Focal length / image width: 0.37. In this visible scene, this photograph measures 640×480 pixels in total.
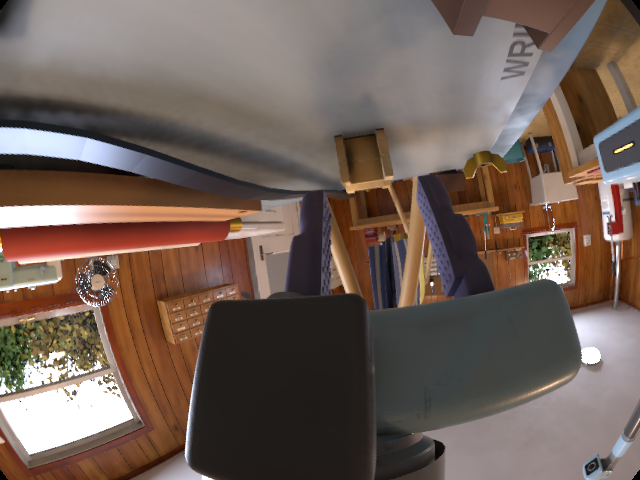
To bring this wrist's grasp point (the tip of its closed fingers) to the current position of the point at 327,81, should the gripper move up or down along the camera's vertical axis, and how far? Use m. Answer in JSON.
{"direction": "up", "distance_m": 0.041}

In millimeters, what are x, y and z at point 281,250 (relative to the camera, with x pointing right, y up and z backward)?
(-423, -115, -2581)

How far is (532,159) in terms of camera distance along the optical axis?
2.265m

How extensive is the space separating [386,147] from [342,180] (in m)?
0.032

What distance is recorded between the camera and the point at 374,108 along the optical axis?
0.101 metres

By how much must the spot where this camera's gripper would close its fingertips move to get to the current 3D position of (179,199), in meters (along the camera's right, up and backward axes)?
(-0.098, 0.007, -0.020)

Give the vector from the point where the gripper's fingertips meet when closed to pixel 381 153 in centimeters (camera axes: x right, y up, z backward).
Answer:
(3.0, 2.9, -0.6)

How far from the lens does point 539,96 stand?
7.9cm

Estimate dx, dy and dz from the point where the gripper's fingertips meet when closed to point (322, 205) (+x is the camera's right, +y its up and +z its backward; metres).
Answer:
(-0.003, -0.004, 0.013)

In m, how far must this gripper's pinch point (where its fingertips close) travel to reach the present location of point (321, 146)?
0.049

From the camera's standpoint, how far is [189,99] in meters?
0.070

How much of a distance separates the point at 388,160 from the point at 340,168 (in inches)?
1.08

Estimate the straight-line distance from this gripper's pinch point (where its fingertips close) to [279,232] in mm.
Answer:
2522

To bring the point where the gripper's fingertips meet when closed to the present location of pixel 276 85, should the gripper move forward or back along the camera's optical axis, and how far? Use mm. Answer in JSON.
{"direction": "back", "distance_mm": 42}

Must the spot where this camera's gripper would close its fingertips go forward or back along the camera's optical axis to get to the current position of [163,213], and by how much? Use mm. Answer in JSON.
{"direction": "forward", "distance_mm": 28}

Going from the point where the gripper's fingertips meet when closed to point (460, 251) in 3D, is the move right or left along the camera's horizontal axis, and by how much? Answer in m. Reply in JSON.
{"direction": "right", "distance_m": 0.045}

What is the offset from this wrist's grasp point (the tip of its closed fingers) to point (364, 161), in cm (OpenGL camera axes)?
(2.2, 2.6, -1.5)

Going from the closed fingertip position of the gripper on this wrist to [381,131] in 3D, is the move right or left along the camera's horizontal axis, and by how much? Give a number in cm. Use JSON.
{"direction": "right", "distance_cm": 3.1}

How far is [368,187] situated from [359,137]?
0.034 metres

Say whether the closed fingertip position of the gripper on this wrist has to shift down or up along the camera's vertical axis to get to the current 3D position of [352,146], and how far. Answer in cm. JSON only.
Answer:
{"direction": "up", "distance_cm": 3.6}
